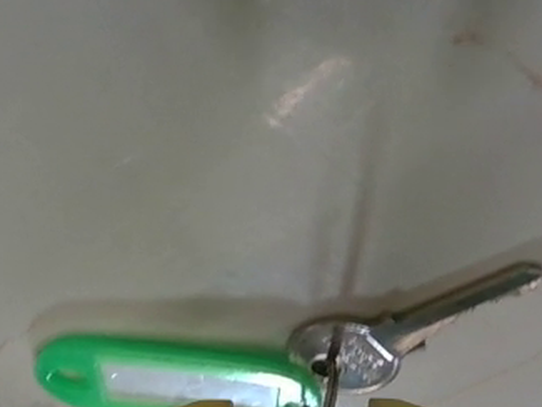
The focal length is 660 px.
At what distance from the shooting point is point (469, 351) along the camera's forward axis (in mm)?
105

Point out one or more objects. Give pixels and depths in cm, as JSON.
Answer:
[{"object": "green-tagged key", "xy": [180, 374], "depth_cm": 11.3}]

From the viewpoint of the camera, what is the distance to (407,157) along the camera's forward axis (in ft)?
0.26

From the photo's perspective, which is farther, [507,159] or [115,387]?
[115,387]

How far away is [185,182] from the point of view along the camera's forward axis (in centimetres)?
8.3

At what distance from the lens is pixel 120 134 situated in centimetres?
7.8

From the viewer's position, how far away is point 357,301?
0.10 metres

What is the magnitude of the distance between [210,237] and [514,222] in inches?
1.59

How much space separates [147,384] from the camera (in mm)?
116

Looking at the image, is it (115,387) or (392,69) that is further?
(115,387)

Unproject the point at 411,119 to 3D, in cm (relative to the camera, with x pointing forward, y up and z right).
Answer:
(7.4, 1.0, 1.6)

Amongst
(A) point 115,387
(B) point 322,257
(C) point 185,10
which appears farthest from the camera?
(A) point 115,387

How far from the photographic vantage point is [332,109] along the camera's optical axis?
0.07 metres

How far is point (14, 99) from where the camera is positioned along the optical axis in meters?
0.08

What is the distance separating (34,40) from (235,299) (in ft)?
0.15

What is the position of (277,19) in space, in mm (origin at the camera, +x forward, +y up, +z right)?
(67, 19, 1)
